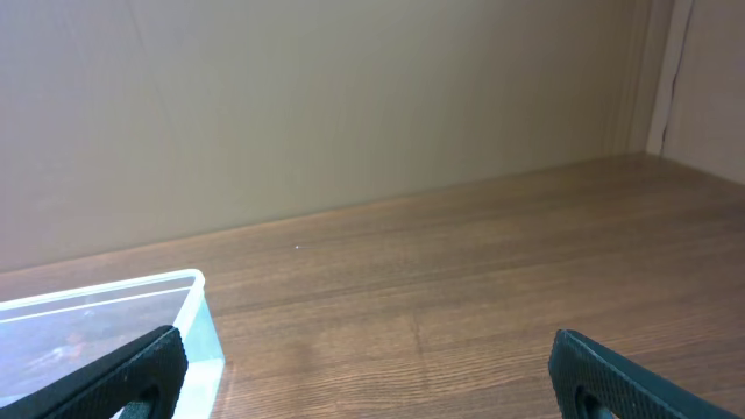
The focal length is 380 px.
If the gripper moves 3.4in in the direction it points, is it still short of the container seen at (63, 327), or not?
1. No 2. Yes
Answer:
2
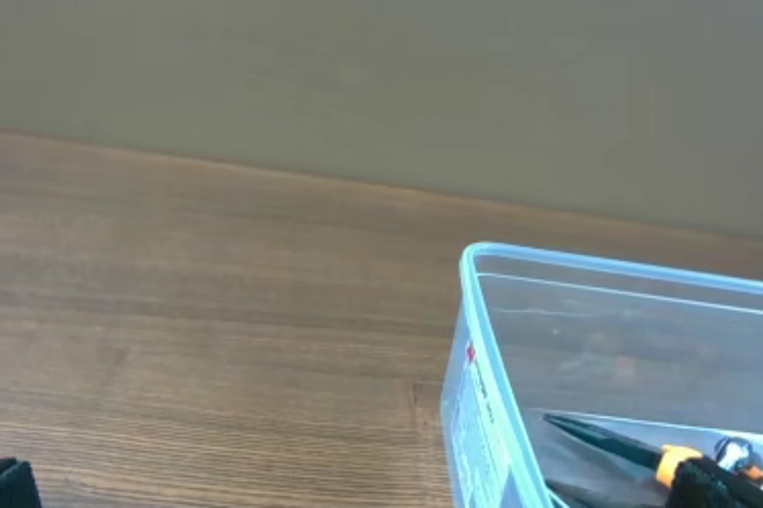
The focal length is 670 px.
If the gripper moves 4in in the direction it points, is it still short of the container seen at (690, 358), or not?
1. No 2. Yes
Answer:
2
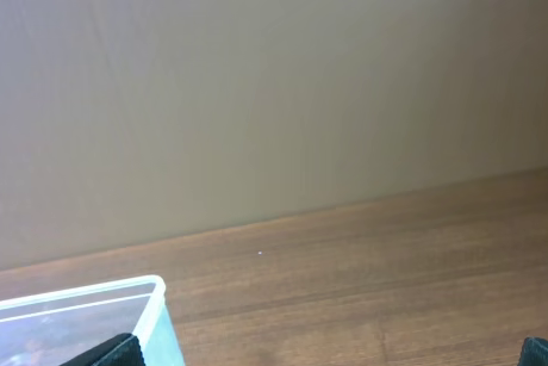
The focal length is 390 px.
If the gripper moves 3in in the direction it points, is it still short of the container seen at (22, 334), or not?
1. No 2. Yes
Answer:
2
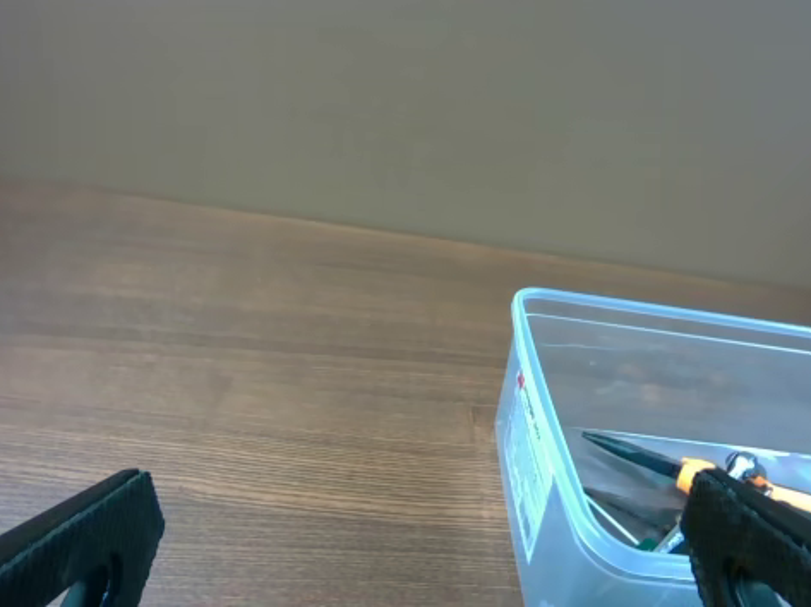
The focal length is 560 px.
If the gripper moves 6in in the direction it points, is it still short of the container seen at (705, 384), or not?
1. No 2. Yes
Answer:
2
